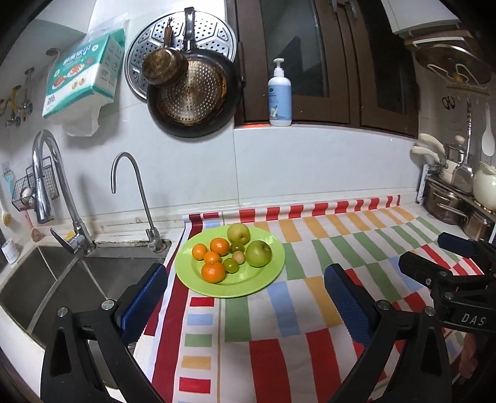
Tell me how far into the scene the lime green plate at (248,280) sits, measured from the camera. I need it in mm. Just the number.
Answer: 314
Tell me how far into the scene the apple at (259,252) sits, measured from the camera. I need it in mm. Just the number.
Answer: 334
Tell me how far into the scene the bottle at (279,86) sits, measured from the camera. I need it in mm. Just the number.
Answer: 391
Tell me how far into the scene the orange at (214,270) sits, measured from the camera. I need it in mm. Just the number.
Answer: 310
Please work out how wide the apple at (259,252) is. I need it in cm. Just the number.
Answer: 5.0
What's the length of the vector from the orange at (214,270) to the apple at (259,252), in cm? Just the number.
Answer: 8.6
